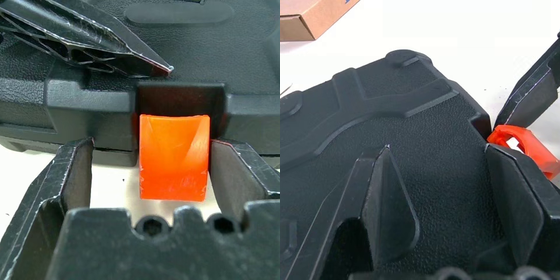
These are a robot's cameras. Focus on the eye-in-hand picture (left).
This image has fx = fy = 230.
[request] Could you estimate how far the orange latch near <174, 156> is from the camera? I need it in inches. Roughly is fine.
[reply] ~4 in
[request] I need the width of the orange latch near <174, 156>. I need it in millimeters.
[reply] ~29 mm
